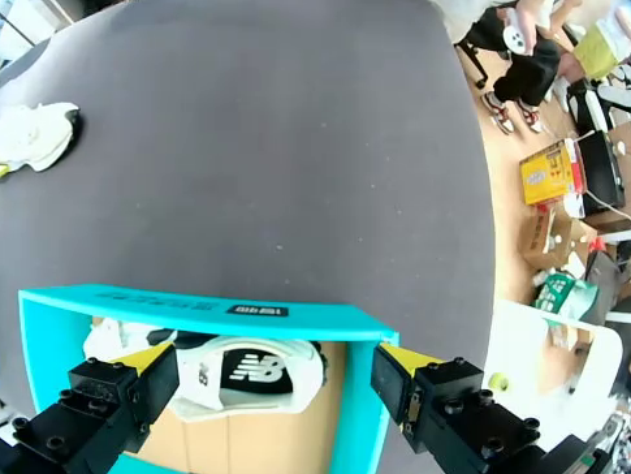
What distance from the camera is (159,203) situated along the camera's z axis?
317 millimetres

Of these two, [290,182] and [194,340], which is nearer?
[194,340]

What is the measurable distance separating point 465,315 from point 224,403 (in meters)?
0.331

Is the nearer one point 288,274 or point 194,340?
point 194,340

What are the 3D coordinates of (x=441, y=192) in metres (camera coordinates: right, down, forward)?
(0.181, -0.063, 0.359)

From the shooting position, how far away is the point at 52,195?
29.6 cm

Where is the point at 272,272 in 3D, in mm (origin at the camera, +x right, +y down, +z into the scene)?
(-51, 43, 323)

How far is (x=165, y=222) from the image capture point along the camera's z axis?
0.315 meters

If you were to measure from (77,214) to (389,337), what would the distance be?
1.446 ft

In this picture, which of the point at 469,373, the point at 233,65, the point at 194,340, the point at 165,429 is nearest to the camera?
the point at 469,373

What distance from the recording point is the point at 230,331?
17.9 cm

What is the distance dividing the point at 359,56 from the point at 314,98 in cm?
12.3

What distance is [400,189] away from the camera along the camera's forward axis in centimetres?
35.2

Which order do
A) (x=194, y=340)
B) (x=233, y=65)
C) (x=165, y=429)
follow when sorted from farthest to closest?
(x=233, y=65) → (x=165, y=429) → (x=194, y=340)

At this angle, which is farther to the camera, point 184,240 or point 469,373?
point 184,240

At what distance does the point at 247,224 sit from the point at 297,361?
0.577 ft

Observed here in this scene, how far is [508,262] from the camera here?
1.179m

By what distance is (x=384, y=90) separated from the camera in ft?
1.209

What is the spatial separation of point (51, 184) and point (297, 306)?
0.454 m

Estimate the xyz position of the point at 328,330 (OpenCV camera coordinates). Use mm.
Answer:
(10, 66, 189)

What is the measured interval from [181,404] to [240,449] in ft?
0.535

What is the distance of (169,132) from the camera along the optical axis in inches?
12.91

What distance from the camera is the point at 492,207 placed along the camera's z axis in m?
0.369
